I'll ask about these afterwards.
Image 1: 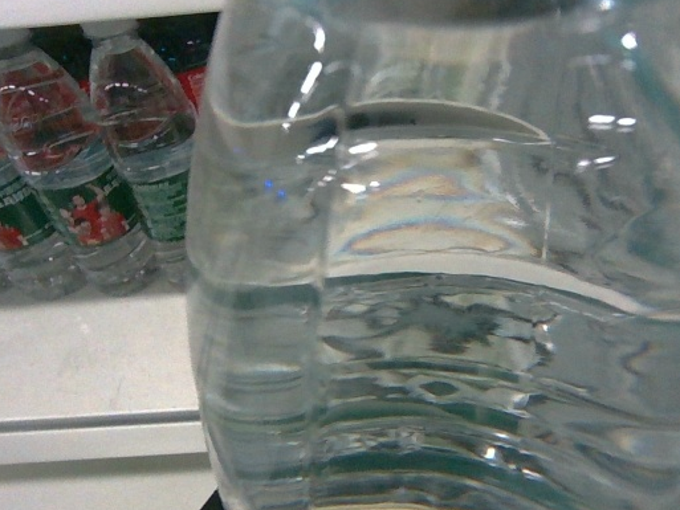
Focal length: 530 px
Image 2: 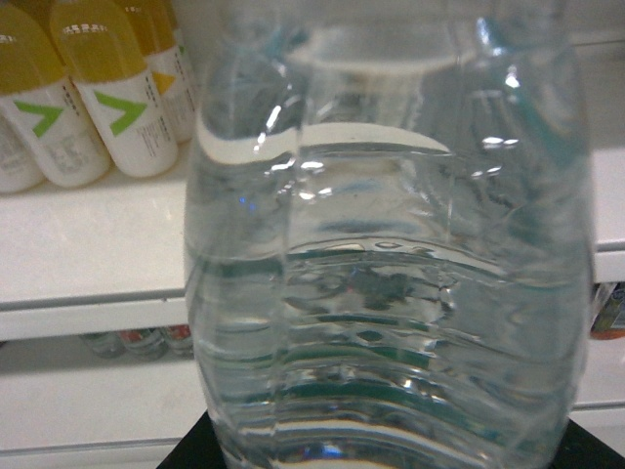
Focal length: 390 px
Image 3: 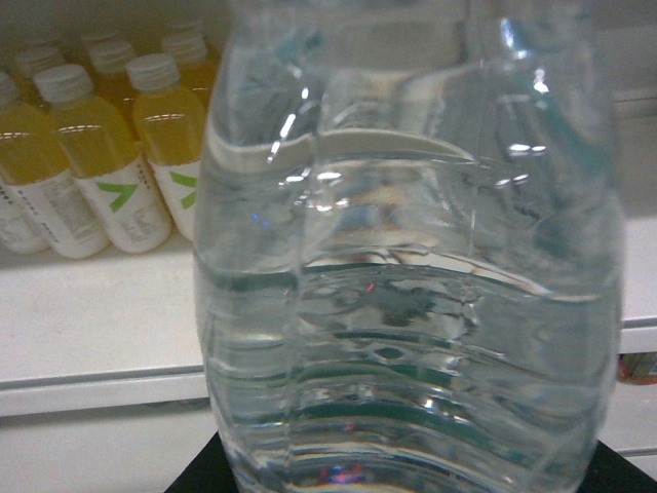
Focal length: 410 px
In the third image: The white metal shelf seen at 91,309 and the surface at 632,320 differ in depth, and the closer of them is the surface at 632,320.
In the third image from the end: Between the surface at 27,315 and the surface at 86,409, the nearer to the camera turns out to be the surface at 86,409.
